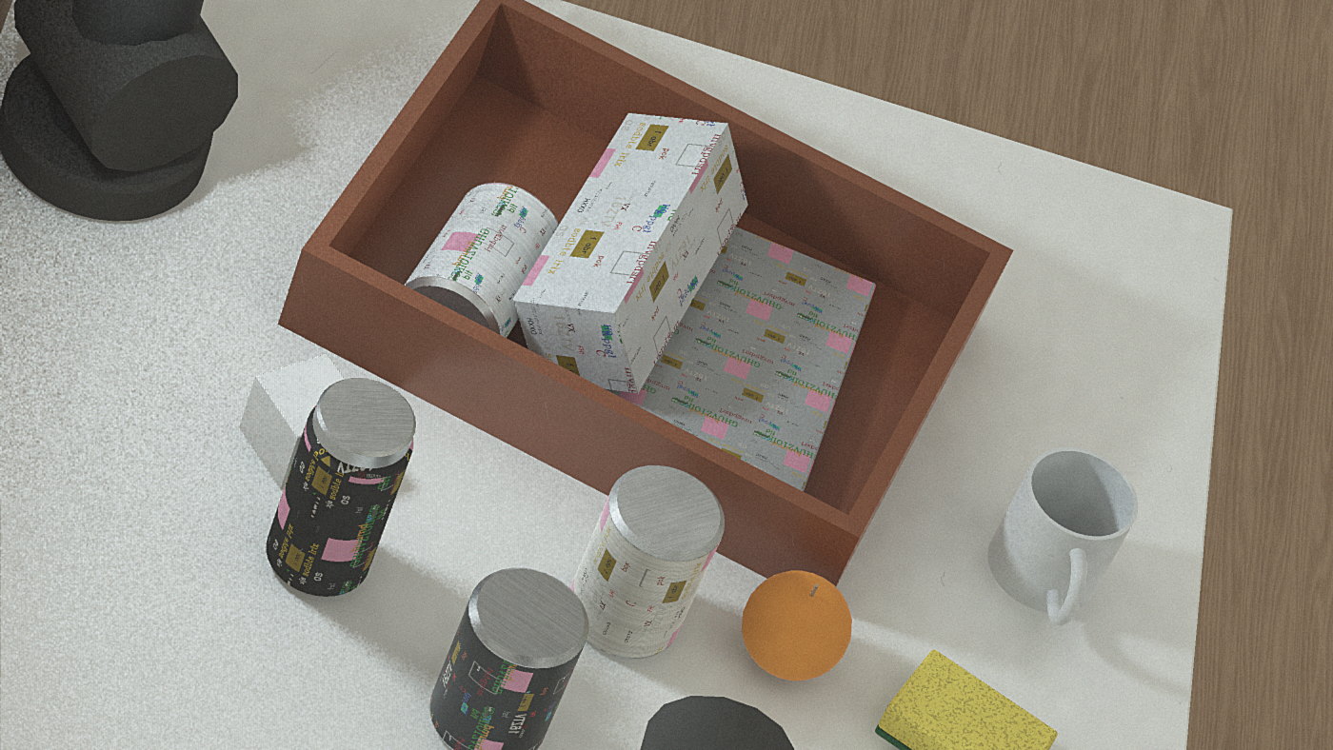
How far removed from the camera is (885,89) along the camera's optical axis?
4165 mm

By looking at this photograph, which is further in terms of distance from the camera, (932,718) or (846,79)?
(846,79)

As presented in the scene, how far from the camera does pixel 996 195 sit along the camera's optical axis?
10.419 feet

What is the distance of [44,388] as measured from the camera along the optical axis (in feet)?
9.270

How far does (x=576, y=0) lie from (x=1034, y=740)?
4.798 feet

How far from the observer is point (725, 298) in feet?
9.871

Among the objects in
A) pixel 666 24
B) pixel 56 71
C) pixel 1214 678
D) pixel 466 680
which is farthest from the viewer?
pixel 666 24

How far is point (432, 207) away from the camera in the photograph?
3015mm

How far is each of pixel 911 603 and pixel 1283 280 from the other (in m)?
1.327

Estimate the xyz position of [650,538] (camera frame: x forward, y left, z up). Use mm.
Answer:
(2736, 10, -100)

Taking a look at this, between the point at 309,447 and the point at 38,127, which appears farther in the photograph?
the point at 38,127

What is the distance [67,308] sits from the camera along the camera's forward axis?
287.3cm

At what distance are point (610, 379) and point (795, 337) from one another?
6.17 inches

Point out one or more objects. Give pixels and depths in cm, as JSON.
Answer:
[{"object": "can", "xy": [486, 254], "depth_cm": 289.7}, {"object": "book", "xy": [760, 355], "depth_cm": 298.4}]

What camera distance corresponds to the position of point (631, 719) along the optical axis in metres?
2.784

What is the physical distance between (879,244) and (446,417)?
350 mm

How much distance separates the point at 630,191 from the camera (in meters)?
2.953

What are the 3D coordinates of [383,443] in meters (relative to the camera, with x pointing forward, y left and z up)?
(2.682, 0.169, -0.041)
